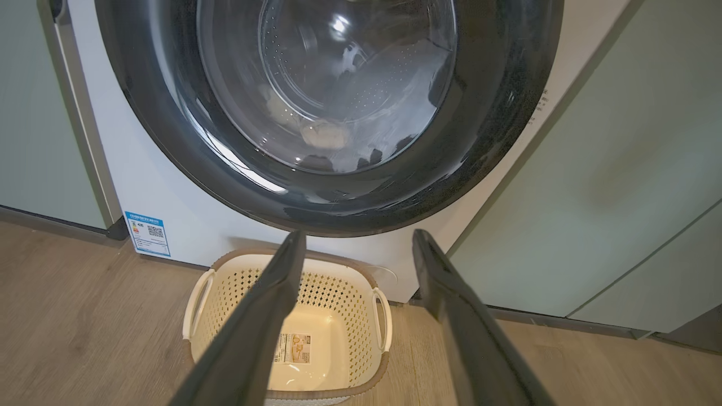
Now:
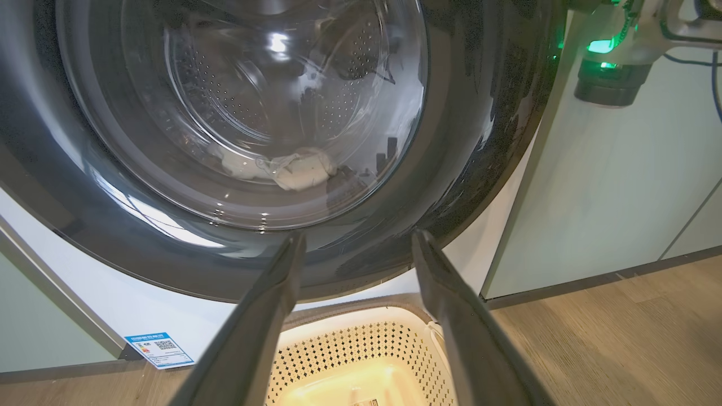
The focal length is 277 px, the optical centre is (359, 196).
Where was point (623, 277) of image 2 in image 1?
[534, 322]
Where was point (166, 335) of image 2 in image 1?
[161, 223]
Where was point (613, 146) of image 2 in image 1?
[556, 209]
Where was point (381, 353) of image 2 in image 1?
[327, 304]
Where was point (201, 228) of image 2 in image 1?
[239, 147]
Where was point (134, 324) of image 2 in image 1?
[140, 202]
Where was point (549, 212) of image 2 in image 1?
[494, 240]
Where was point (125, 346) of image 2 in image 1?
[118, 220]
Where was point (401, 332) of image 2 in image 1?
[349, 292]
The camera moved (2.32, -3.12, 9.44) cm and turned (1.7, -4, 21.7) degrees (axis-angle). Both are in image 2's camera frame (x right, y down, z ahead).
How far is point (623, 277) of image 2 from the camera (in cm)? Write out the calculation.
In image 1: (534, 322)
Lens distortion: too large to triangulate
Depth: about 63.0 cm
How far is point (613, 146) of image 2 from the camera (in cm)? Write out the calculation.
In image 1: (556, 209)
Lens distortion: too large to triangulate
Depth: about 33.9 cm
